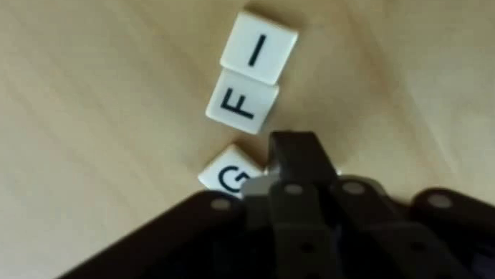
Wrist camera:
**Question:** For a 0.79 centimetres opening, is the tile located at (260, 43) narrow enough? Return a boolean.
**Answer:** false

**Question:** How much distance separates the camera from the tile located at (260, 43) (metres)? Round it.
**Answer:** It's about 0.16 metres away.

